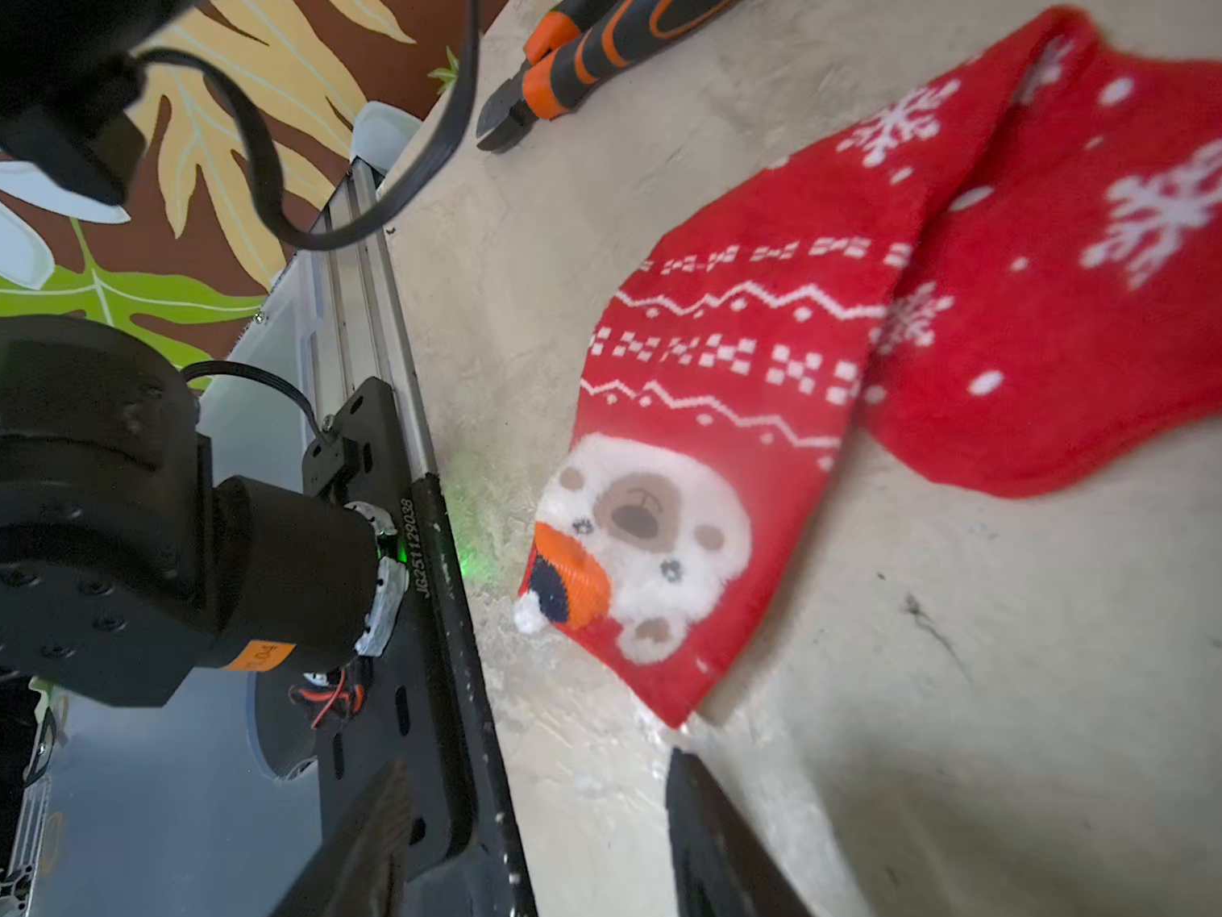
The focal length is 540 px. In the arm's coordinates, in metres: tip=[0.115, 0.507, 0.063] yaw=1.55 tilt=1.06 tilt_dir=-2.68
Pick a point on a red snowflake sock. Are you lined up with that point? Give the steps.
Red snowflake sock: pixel (1022, 264)
Where the gripper would land, going straight down: (678, 778)
Gap right in the image ≈ 0.091 m
Gap up in the image ≈ 0.090 m
Image right, in the arm's axes = (cos(yaw), sin(yaw)) = (cos(1.55), sin(1.55)) = (0.021, 1.000)
Image up, in the arm's axes = (-sin(yaw), cos(yaw)) = (-1.000, 0.021)
Move = gap right · image right + gap up · image up = 0.091 · (0.021, 1.000) + 0.090 · (-1.000, 0.021) = (-0.088, 0.093) m
Goal = tip + move = (0.115, 0.507) + (-0.088, 0.093) = (0.027, 0.600) m
Distance to move = √((-0.088)² + 0.093²) = 0.128 m
Lined up (within 0.02 m)? 0.128 ≥ 0.02, so no
